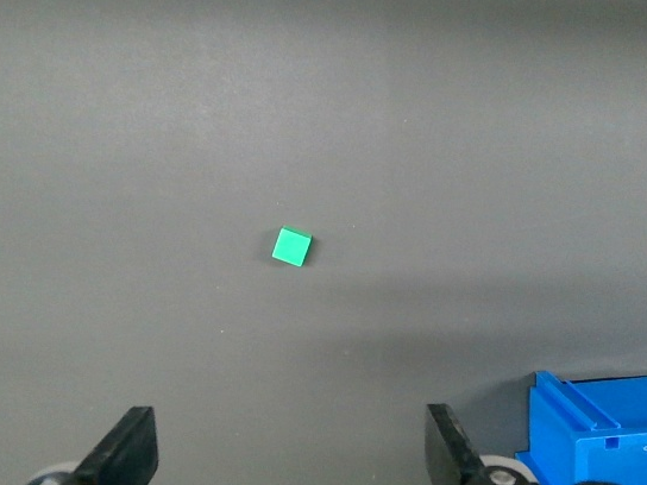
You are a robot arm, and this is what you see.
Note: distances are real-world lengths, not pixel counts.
What is the distance between pixel (412, 195) and pixel (220, 226), measured point to point? No need to be exact. Tell me briefly.

Looks like 9 inches.

Estimate the camera's range to pixel (69, 405). No need to be exact. Tell me briefly.

23 inches, roughly.

Camera distance of pixel (194, 256)? No need to be exact. Tell me briefly.

It's about 22 inches away.

